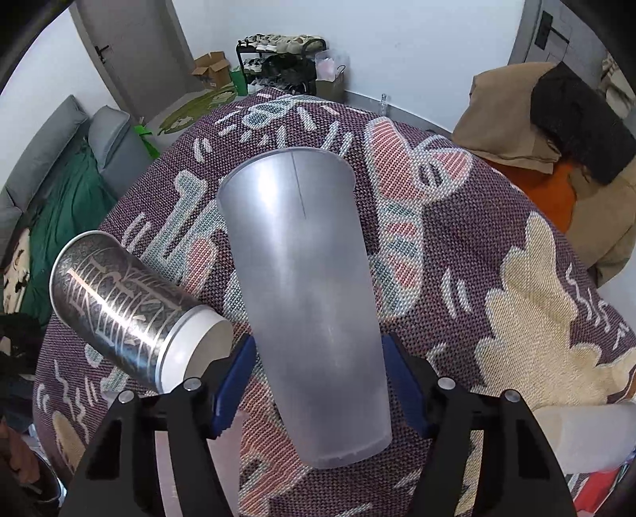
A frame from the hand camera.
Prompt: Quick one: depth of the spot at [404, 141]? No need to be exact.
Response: 170 millimetres.

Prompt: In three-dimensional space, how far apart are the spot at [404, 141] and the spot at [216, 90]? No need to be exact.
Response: 2400 millimetres.

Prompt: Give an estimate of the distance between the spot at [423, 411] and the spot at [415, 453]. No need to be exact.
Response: 101 millimetres.

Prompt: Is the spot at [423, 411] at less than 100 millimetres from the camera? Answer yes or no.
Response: Yes.

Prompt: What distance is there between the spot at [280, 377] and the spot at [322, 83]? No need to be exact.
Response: 1569 millimetres.

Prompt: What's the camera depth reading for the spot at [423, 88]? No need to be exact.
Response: 986 millimetres.

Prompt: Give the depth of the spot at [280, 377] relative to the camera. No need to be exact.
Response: 102 millimetres.

